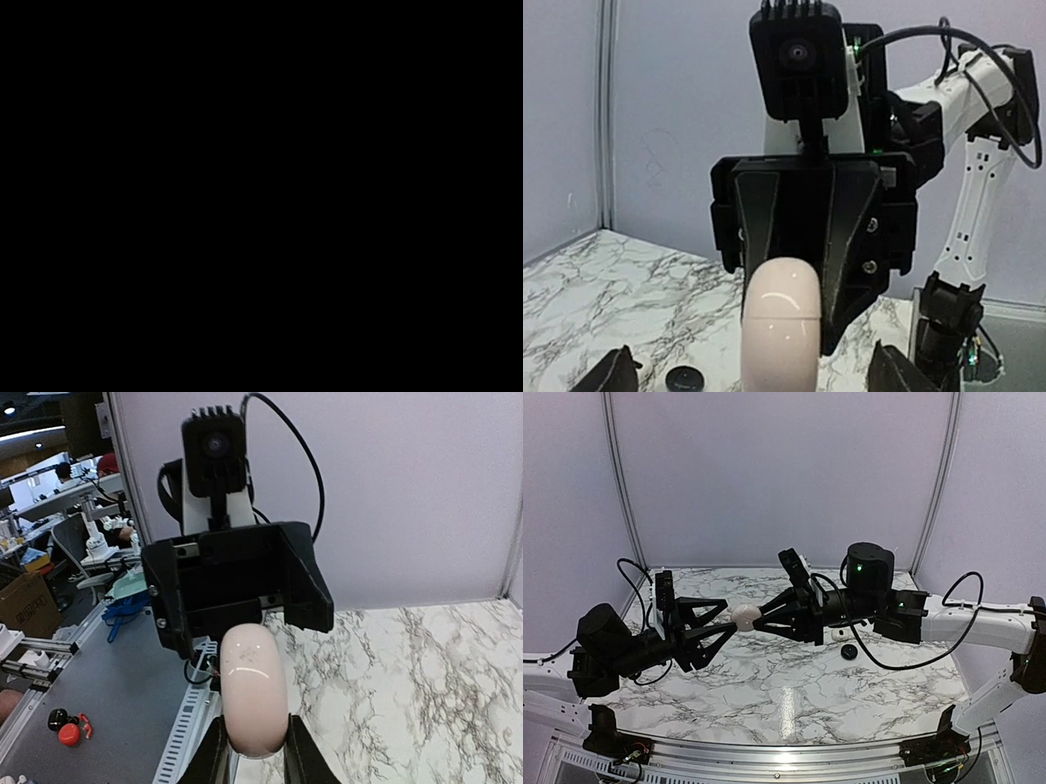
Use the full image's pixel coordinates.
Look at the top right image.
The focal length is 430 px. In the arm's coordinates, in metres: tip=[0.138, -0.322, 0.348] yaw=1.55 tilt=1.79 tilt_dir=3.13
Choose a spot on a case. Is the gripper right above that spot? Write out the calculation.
Case: at (782, 343)
Where the gripper would land: (752, 371)
Gap right in the picture ~ 0.007 m
Gap up in the picture ~ 0.004 m
Picture right, in the arm's axes = (cos(yaw), sin(yaw)) = (cos(1.55), sin(1.55)) = (0.021, 1.000)
Picture up, in the arm's axes = (-sin(yaw), cos(yaw)) = (-1.000, 0.021)
Move = gap right * picture right + gap up * picture up = 0.007 * (0.021, 1.000) + 0.004 * (-1.000, 0.021) = (-0.004, 0.007) m
Target = tip + move = (0.138, -0.322) + (-0.004, 0.007) = (0.134, -0.315) m
Distance to move = sqrt((-0.004)**2 + 0.007**2) = 0.008 m
Lined up (within 0.02 m)? 0.008 < 0.02, so yes
